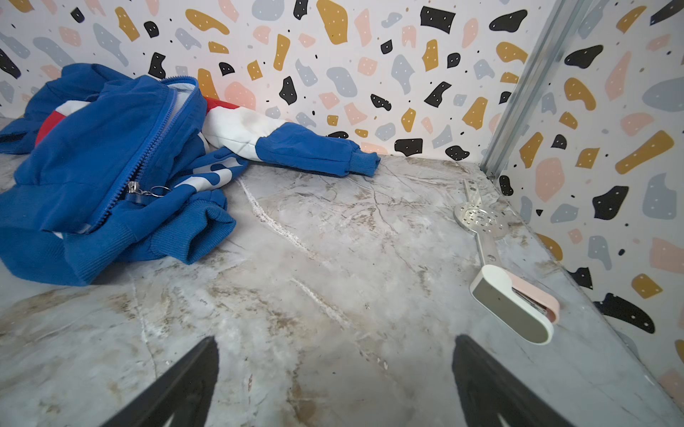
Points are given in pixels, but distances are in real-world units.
- est. distance pixel (585, 347) to pixel (560, 172): 25.5 cm.
- pixel (200, 300) depth value: 20.8 cm.
- straight-line distance pixel (104, 135) to pixel (200, 300): 19.2 cm.
- proximity winner pixel (547, 45) vs pixel (585, 347): Pixel (585, 347).
- lens-to-pixel (351, 18) distance: 37.5 cm.
